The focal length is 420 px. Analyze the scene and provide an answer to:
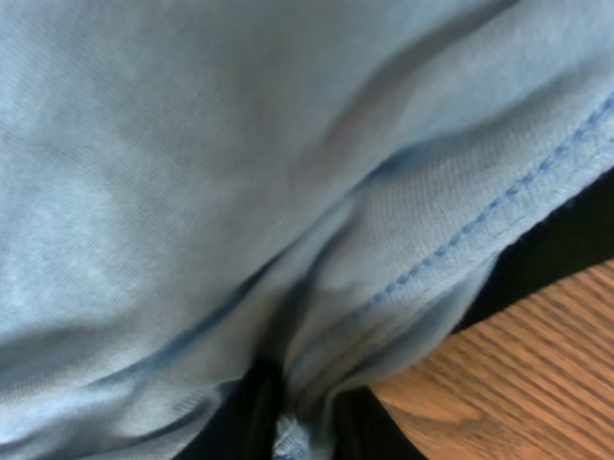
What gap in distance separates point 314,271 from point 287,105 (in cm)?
3.3

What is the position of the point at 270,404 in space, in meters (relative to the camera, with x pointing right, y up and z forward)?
(-0.007, -0.034, 0.080)

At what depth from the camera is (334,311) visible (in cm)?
8.5

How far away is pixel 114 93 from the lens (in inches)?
3.01

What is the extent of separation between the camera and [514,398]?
9.8 centimetres

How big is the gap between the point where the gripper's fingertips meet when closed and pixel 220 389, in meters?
0.019

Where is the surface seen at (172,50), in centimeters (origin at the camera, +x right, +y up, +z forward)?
(-2.4, 3.2, 7.3)

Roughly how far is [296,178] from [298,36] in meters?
0.025

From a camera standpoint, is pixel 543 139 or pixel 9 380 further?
pixel 9 380

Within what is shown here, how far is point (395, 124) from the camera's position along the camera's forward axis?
0.075 m

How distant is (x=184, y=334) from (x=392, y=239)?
0.164 feet

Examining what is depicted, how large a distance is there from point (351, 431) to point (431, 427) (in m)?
0.046

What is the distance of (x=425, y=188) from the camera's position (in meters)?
0.077

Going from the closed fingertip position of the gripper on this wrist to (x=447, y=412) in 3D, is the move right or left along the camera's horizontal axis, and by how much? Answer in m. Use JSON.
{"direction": "right", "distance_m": 0.035}

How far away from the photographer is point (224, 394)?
0.317 feet

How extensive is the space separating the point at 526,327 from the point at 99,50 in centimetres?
10.2

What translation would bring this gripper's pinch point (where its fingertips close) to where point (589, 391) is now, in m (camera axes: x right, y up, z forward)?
(0.067, -0.004, 0.000)

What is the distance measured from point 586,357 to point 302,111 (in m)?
0.082

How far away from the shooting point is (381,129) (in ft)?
0.247

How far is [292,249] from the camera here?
8.5 cm

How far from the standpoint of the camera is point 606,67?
6.9 centimetres

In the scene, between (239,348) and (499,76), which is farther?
(239,348)

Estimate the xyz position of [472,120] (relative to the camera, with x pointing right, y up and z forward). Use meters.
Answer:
(0.030, 0.020, 0.075)

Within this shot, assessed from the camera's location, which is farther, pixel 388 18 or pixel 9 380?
pixel 9 380
